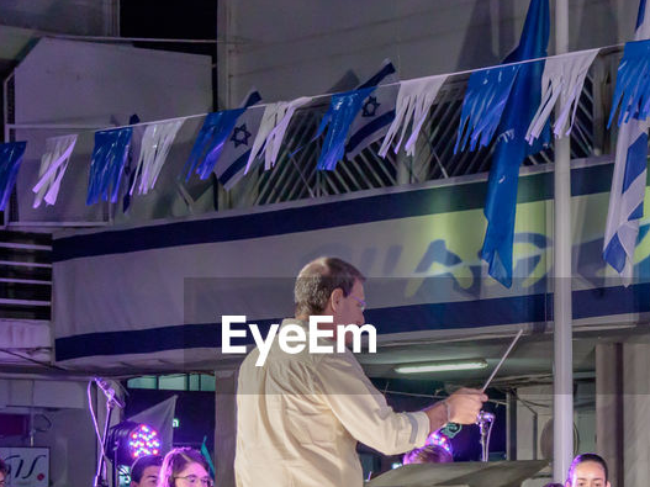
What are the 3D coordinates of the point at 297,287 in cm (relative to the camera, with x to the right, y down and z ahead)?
(-8, 13, 544)

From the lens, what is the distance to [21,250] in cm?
1669

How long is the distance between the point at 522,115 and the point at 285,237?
2696 millimetres

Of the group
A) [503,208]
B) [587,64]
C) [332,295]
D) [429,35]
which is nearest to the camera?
[332,295]

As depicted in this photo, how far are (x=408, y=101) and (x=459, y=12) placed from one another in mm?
4215

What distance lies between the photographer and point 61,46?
52.0ft

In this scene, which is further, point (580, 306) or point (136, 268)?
point (136, 268)

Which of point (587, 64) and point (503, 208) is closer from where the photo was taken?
point (587, 64)

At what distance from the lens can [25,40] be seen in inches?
672

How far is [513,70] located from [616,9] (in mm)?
3037

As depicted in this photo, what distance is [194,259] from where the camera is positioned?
14.7 m

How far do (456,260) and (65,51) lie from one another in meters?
4.52

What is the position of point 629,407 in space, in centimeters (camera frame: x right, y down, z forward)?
(241, 130, 1405)

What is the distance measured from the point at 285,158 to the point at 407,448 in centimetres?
973

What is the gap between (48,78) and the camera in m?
15.8

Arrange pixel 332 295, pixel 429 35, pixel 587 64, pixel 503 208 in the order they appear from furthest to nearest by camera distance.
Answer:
1. pixel 429 35
2. pixel 503 208
3. pixel 587 64
4. pixel 332 295

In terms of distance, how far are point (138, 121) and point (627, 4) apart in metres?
4.66

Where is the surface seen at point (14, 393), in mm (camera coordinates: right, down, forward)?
(-2895, 1406, 16831)

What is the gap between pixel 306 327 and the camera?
5.40 m

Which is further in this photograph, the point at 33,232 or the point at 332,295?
the point at 33,232

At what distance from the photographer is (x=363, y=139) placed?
1403 centimetres

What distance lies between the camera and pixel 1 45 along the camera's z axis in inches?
670

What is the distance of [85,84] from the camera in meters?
15.9
